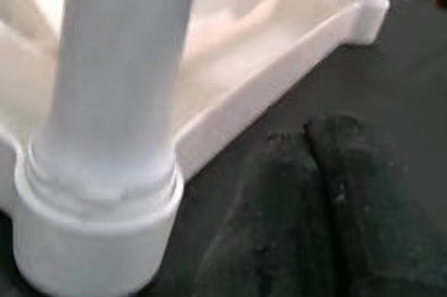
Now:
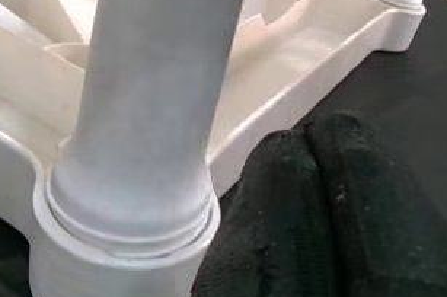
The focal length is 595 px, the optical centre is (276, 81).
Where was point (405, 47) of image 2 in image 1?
[371, 41]
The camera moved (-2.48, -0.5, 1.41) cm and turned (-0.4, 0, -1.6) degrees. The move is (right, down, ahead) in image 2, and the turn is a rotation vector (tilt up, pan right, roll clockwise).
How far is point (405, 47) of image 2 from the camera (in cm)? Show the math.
Match in image 1: (371, 41)
Lens distortion: small
Without the rotation = (371, 41) rotated by (0.4, 0, 1.6) degrees = (372, 39)
Disparity in x = 372 - 405 = -33 px
Pixels from centre = 372 - 276 = 96 px
Depth = (focal length × move right - pixels from centre × move ahead) / disparity = (595 × (-2.48) - 96 × 1.41) / (-33) = (-1475.6 - 135.36) / (-33) = -1610.96 / (-33) = 48.8 cm
